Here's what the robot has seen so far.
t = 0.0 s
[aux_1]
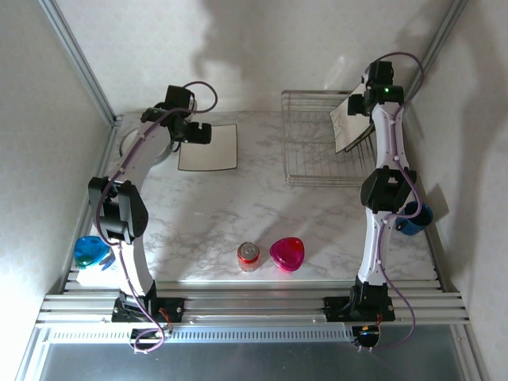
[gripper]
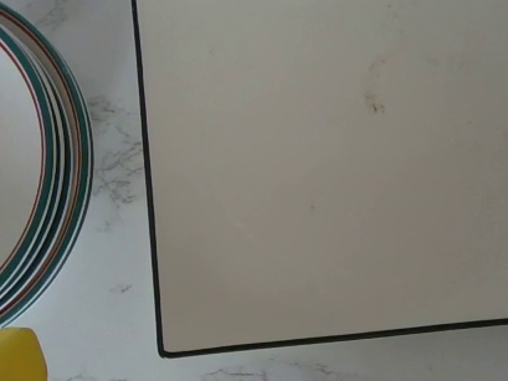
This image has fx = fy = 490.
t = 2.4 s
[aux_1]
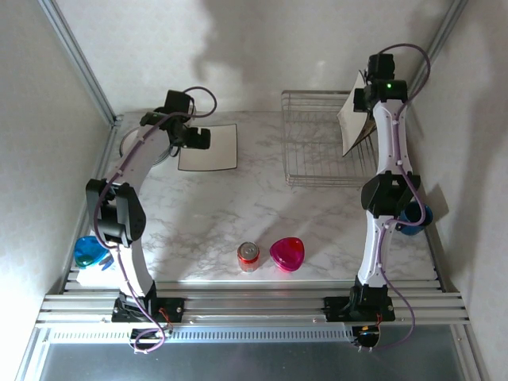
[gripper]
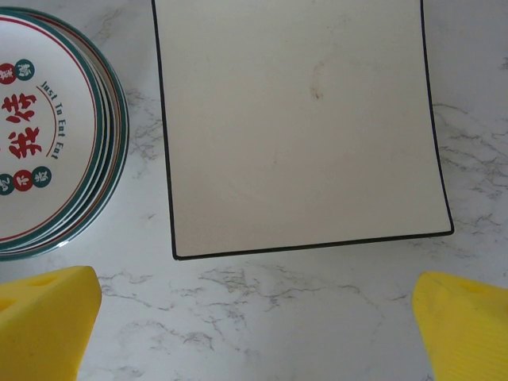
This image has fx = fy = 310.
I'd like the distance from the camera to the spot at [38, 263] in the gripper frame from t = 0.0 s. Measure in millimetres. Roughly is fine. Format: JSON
{"estimate_mm": 245}
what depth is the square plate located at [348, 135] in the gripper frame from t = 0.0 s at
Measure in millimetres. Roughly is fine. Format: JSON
{"estimate_mm": 271}
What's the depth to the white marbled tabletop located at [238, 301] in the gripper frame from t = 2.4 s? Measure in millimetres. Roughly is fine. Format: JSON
{"estimate_mm": 257}
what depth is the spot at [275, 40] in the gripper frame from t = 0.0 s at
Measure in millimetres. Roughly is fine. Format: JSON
{"estimate_mm": 276}
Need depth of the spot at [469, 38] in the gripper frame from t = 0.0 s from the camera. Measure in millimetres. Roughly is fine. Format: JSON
{"estimate_mm": 265}
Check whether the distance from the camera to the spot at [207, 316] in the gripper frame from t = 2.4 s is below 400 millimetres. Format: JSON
{"estimate": true}
